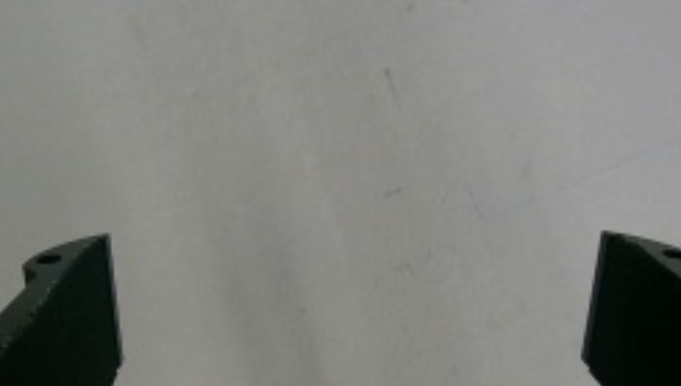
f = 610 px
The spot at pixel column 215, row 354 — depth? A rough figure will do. About 21 cm.
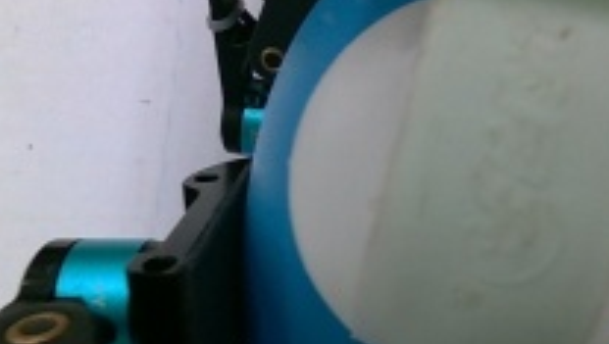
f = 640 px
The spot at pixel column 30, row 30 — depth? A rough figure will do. About 33 cm.
